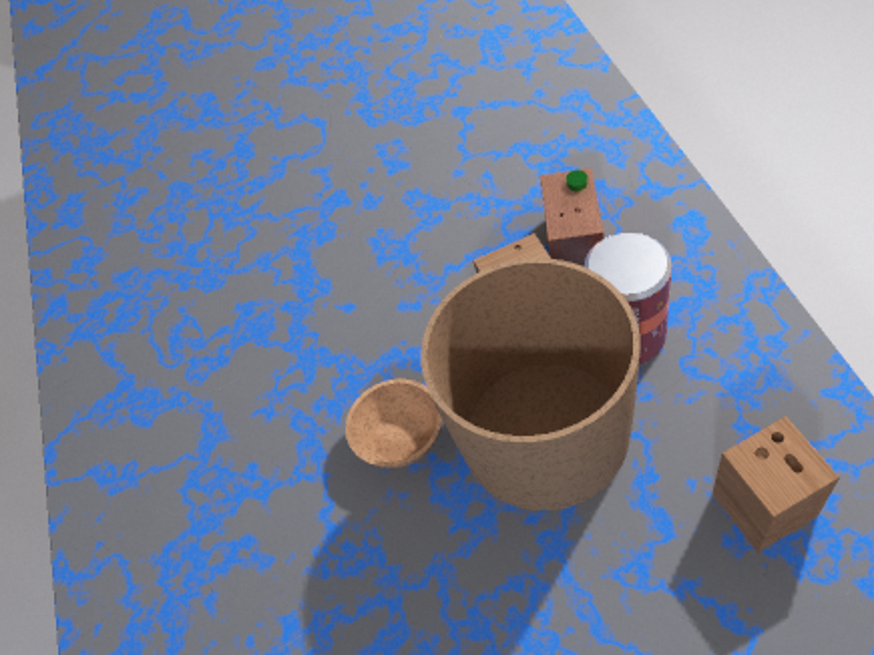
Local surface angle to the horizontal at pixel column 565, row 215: 1 deg
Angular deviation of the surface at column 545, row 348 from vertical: 4 deg
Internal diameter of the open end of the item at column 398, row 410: 8.1cm
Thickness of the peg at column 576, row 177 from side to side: 2.1cm
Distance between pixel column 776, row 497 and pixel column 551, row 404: 22.8cm
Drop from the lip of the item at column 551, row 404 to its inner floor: 14.3cm
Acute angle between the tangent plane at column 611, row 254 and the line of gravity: 90 deg
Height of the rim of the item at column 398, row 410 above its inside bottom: 3.0cm
